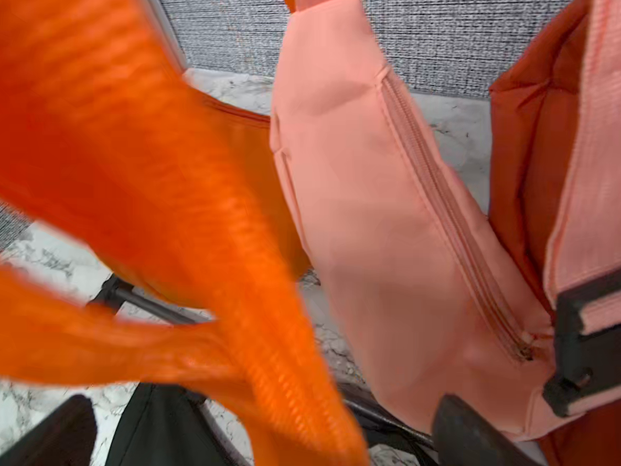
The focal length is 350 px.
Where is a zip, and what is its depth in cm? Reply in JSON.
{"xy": [479, 278], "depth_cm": 21.0}
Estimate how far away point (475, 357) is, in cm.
21.3
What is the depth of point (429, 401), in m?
0.221
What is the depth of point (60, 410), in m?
0.079
